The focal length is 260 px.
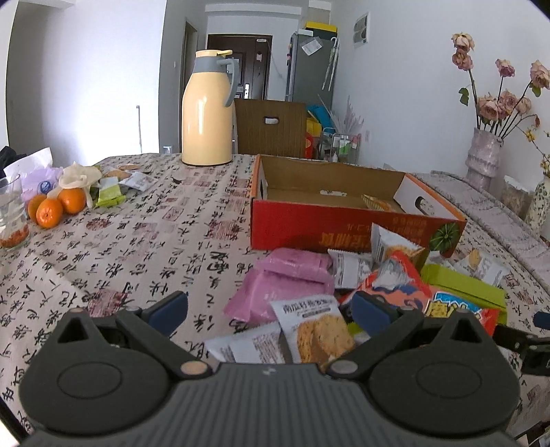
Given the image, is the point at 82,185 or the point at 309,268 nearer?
the point at 309,268

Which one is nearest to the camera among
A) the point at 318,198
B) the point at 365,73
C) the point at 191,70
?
the point at 318,198

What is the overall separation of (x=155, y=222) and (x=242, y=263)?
163 millimetres

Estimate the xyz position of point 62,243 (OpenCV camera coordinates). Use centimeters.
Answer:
(-30.6, 2.0, 28.7)

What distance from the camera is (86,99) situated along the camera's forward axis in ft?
7.000

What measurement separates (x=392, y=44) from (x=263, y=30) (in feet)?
11.066

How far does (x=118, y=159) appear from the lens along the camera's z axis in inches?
26.75

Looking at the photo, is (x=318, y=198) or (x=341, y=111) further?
(x=341, y=111)

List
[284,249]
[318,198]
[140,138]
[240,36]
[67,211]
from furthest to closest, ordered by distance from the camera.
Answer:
[240,36]
[140,138]
[318,198]
[67,211]
[284,249]

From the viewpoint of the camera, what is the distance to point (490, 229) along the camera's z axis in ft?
1.420

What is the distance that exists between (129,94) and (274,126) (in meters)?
2.070

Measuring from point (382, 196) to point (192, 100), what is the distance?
1.649 feet

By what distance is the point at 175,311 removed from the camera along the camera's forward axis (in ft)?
0.386

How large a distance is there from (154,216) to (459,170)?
1184mm

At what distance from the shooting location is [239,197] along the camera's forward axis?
0.466m

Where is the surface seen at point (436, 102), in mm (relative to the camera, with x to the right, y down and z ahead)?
(859, -662, 1005)

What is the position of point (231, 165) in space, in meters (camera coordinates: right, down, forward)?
(-0.102, -0.171, 0.656)

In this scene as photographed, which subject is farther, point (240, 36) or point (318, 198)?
point (240, 36)

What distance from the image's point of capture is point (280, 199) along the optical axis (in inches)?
18.66

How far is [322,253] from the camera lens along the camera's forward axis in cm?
32.7

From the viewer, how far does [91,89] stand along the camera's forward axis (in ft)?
6.834

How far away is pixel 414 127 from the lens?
1250 mm

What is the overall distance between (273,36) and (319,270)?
493.0cm
